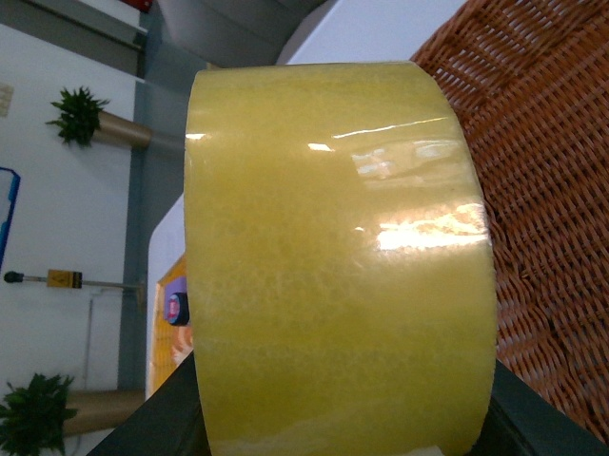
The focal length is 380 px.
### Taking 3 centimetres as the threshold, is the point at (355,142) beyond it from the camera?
Yes

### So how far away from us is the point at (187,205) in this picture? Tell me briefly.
The depth of the point at (187,205) is 6.2 centimetres.

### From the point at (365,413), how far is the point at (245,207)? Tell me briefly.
From the point at (365,413) to the point at (245,207) it is 4.0 centimetres.

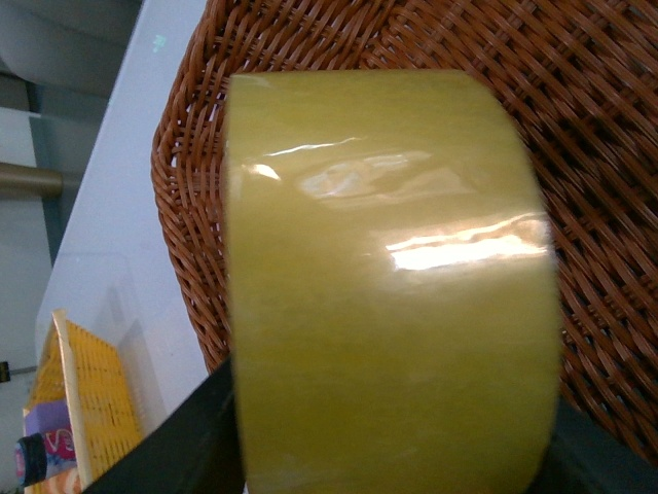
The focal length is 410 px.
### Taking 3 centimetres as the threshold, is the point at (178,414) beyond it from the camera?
Yes

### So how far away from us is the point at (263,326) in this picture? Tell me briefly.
The depth of the point at (263,326) is 6.4 centimetres.

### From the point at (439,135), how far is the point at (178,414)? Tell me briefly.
From the point at (439,135) to the point at (178,414) it is 6.8 centimetres.

